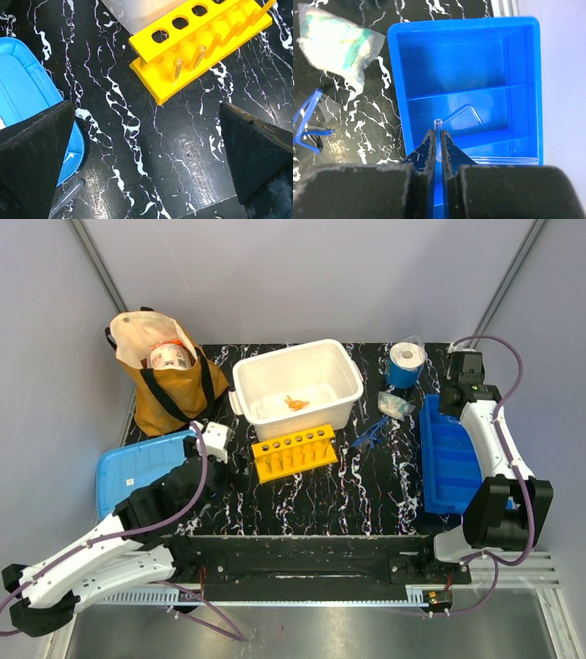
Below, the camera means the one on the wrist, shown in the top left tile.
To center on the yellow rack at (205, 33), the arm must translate right.
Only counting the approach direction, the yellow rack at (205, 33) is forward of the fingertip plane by 22.4 centimeters.
